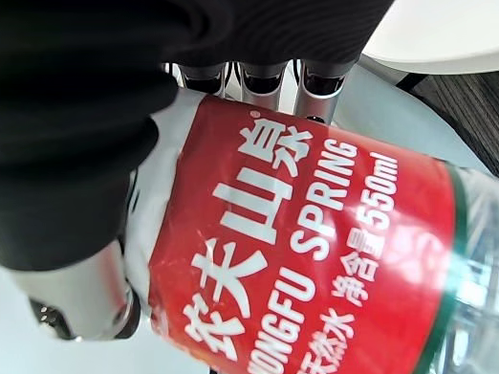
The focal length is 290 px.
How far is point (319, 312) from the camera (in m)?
0.069
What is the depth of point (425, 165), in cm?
8.2
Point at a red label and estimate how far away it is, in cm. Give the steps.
Location: (299, 265)
Edges: (165, 220), (442, 296)
Size in pixels = sqrt((442 - 165)**2 + (296 - 220)**2) = 287 px
Physical size ~ 7.1 cm
Depth = focal length * physical size / size in pixels = 290 * 7.1 / 287 = 7.2 cm
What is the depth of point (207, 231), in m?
0.076
